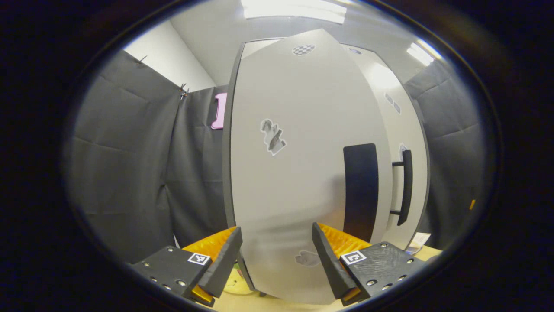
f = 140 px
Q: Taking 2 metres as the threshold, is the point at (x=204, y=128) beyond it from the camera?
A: No.
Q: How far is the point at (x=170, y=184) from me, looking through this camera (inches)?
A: That's 30.0 inches.
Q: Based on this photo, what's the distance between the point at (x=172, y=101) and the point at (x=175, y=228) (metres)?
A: I'd say 1.228 metres.
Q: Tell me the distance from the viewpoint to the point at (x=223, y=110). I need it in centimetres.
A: Roughly 98.3 centimetres.
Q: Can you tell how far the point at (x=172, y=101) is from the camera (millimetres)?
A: I'd say 907 millimetres.
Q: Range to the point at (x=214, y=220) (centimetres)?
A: 74.9 centimetres or so.
